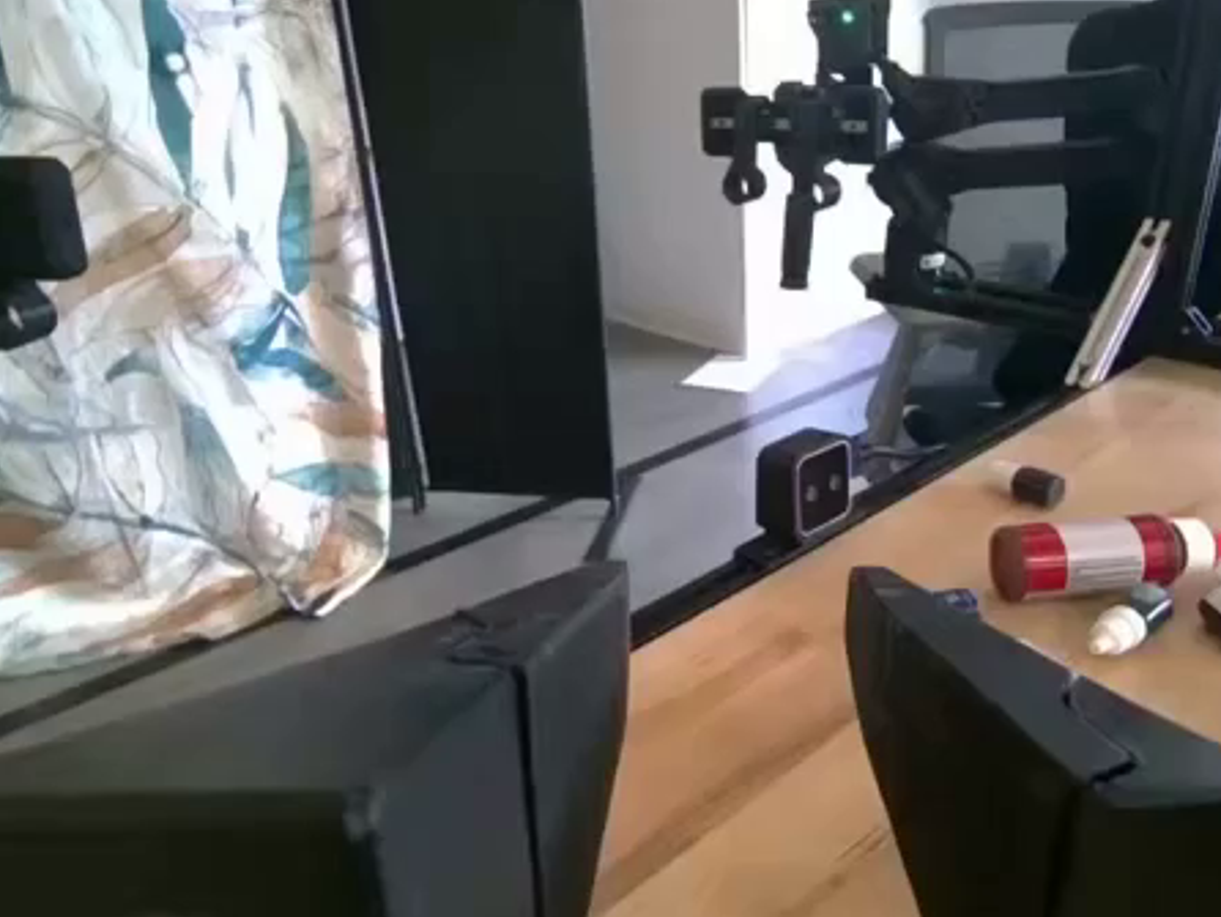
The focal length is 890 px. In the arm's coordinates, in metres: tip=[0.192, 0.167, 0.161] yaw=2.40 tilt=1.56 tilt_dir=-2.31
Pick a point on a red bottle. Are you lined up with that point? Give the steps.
Red bottle: at (1082, 557)
Spot straight below the gripper: below the image
Error right in the image: about 0.169 m
Error up in the image: about 0.258 m
Image right, in the arm's axes = (cos(yaw), sin(yaw)) = (cos(2.40), sin(2.40)) = (-0.737, 0.675)
Image up, in the arm's axes = (-sin(yaw), cos(yaw)) = (-0.675, -0.737)
Move = error right * image right + error up * image up = 0.169 * (-0.737, 0.675) + 0.258 * (-0.675, -0.737) = (-0.299, -0.076) m
Target = tip + move = (0.192, 0.167) + (-0.299, -0.076) = (-0.107, 0.091) m
Distance to move = sqrt((-0.299)^2 + (-0.076)^2) = 0.309 m
Lined up (within 0.02 m)? 0.309 >= 0.02, so no
